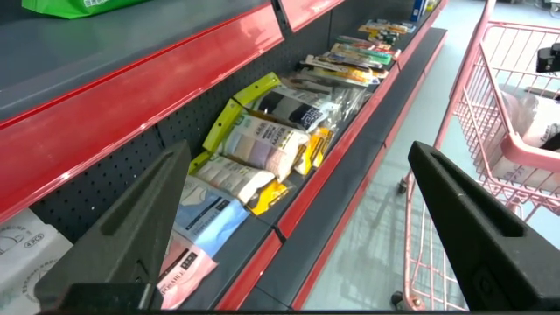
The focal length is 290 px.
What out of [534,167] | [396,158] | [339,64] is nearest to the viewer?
[534,167]

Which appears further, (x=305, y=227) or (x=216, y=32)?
(x=305, y=227)

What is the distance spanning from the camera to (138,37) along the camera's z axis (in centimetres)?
19.8

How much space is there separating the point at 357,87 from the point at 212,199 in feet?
1.878

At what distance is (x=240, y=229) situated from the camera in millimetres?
573

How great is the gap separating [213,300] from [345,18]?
1195mm

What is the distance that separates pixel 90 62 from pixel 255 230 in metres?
0.452

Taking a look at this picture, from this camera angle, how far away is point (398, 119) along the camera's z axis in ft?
4.556

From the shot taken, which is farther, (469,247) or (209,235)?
(209,235)

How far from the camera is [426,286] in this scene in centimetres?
97.5

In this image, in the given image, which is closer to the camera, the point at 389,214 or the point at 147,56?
the point at 147,56

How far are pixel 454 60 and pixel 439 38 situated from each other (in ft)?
0.724

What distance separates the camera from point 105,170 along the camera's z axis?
57.4 centimetres

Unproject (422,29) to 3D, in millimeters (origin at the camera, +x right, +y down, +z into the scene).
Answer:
(648, -613, 1281)

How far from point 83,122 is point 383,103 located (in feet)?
4.781

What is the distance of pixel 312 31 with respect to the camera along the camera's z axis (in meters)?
1.041

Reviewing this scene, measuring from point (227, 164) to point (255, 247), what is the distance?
0.687 feet

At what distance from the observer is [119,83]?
0.178 metres

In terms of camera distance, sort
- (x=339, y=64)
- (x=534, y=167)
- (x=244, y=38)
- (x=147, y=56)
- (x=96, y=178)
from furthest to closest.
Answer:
(x=339, y=64) > (x=96, y=178) > (x=534, y=167) > (x=244, y=38) > (x=147, y=56)

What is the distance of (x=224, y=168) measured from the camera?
650mm

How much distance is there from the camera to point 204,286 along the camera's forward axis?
19.21 inches

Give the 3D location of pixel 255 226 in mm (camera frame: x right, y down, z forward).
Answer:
(-44, 122, 580)

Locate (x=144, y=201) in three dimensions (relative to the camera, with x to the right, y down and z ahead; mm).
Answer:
(-44, 12, 96)
